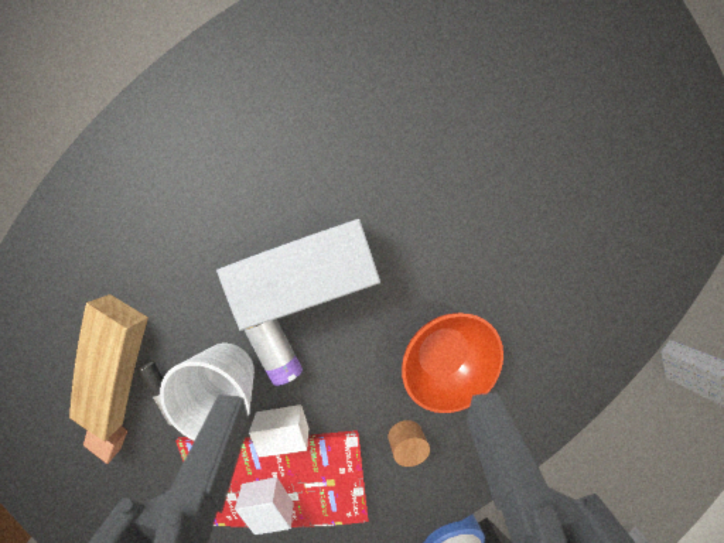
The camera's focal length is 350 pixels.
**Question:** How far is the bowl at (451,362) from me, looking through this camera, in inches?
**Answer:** 14 in

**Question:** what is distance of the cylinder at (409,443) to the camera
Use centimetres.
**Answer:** 33 cm

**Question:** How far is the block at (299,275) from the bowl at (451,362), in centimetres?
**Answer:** 19 cm

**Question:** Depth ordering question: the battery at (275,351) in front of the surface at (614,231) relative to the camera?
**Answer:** yes

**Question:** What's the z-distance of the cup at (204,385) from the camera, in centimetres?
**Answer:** 32 cm

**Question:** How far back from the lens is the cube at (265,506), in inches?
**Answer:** 12 in

